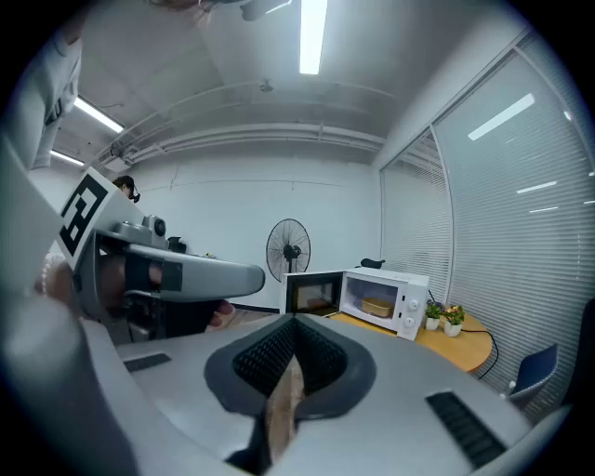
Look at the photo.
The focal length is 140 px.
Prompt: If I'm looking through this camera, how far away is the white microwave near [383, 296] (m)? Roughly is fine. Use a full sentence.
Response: The depth of the white microwave near [383, 296] is 0.77 meters.

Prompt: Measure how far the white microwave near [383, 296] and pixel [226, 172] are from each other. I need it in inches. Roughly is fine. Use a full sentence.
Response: The white microwave near [383, 296] and pixel [226, 172] sit about 103 inches from each other.

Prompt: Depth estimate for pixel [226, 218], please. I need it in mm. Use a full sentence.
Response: Measured from the camera, pixel [226, 218] is 2025 millimeters away.

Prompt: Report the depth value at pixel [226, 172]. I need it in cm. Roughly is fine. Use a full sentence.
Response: Seen from the camera, pixel [226, 172] lies at a depth of 205 centimeters.

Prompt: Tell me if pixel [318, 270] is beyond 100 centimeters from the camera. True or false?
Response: true

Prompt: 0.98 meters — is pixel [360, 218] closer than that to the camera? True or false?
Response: false

